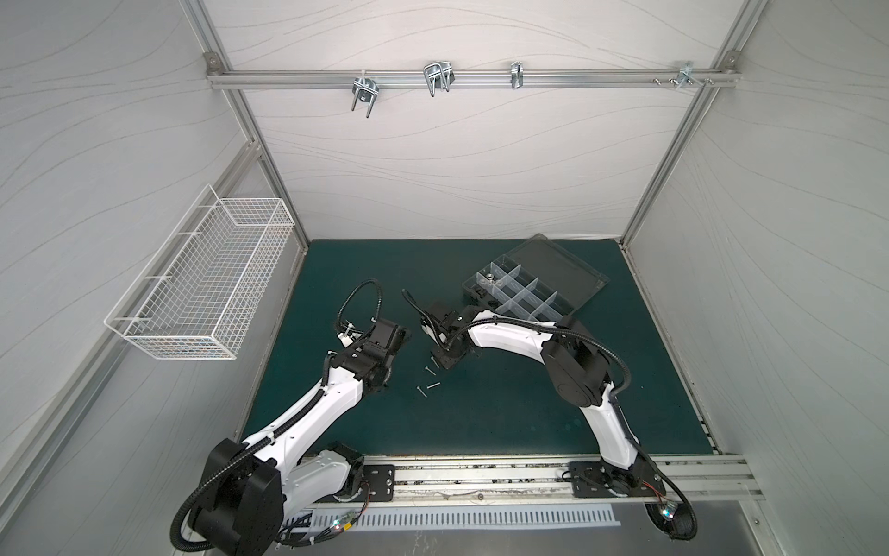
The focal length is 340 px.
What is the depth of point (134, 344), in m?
0.563
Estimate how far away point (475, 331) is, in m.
0.664
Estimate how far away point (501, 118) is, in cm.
91.7
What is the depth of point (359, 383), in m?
0.559
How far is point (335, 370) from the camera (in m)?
0.569
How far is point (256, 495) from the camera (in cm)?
39.0
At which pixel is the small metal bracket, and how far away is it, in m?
(517, 80), 0.803 m
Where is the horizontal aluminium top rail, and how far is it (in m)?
(423, 78), 0.691 m
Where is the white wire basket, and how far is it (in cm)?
(201, 297), 69.7 cm
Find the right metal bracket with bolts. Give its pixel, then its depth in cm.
(686, 75), 78.6 cm
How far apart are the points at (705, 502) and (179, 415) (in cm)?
112.9
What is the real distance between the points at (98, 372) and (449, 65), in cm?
86.8
